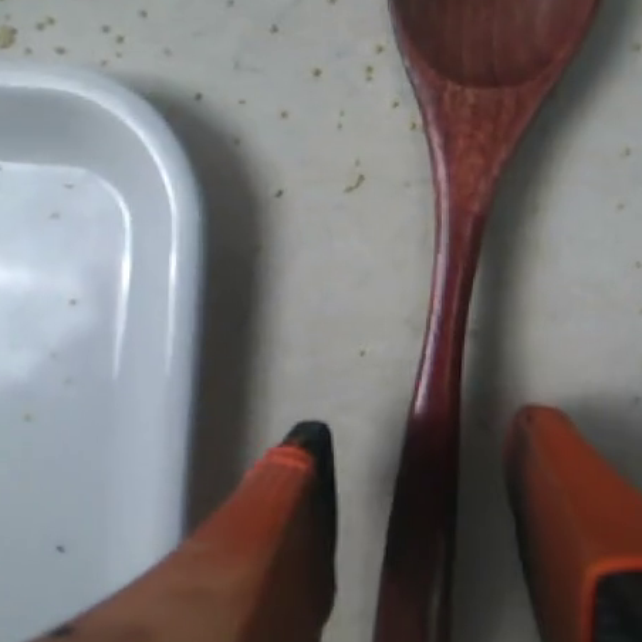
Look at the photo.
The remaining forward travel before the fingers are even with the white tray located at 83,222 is 3.3 cm.
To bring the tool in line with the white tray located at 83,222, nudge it left.
